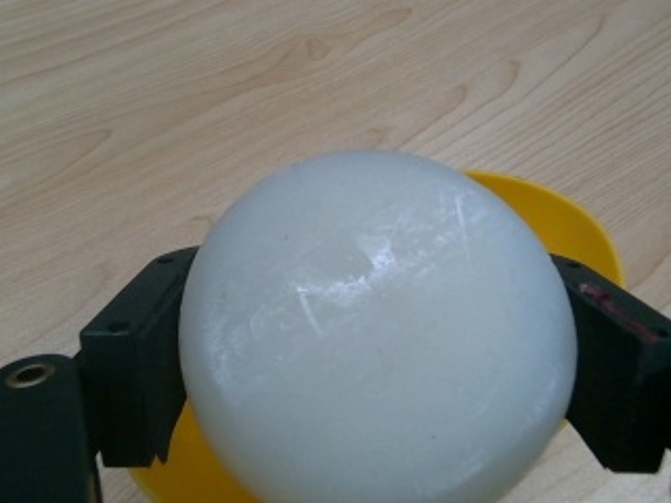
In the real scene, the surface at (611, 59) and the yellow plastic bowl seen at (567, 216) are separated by 16cm, point to point.
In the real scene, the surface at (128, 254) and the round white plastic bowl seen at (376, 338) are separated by 13cm, point to point.
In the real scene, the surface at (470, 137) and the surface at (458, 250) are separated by 15cm, point to point.
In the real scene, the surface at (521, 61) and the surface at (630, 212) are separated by 9cm, point to point.
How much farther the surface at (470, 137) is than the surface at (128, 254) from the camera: 4cm.
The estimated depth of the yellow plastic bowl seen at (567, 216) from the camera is 13cm.
